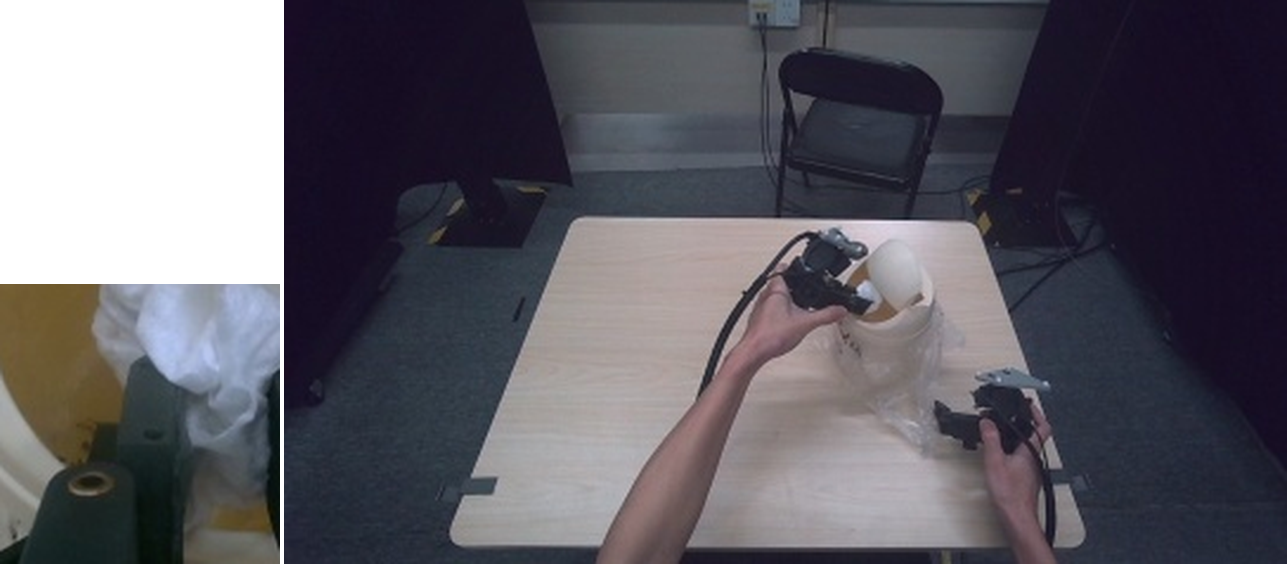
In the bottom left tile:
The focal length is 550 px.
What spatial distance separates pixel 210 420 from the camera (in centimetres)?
9.4

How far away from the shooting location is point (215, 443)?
9.3cm

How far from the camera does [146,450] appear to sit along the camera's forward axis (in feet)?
0.251

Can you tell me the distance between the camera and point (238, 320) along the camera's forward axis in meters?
0.092

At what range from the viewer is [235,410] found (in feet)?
0.302

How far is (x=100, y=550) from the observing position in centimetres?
6.2

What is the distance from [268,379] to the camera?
0.093 m
